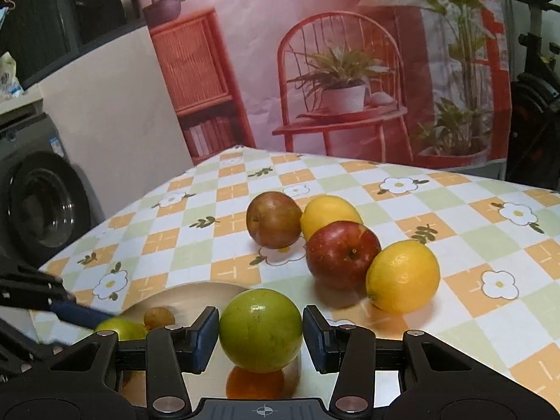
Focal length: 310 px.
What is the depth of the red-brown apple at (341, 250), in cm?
26.1
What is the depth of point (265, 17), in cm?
73.5
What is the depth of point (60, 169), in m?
1.106
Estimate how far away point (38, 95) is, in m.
1.027
